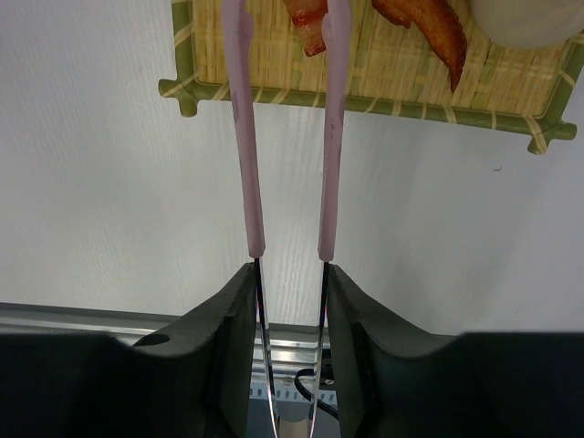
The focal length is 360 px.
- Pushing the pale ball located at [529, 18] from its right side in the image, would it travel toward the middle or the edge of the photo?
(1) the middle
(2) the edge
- (1)
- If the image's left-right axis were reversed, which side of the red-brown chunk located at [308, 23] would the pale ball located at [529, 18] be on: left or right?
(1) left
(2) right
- (1)
